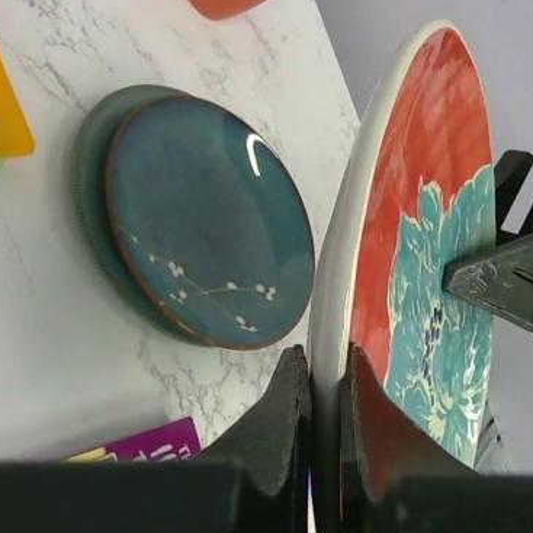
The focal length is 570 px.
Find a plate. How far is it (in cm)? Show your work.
Position in the image: (205, 206)
Endpoints: (148, 102), (269, 344)
Span in the image = sqrt((269 - 148)^2 + (344 - 102)^2) = 271 px
Real span ≈ 20.7 cm
Depth = focal length * real span / span in the image = 570 * 20.7 / 271 = 43.5 cm
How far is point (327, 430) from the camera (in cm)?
9.0
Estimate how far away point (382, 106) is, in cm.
13.8
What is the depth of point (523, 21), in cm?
70.7
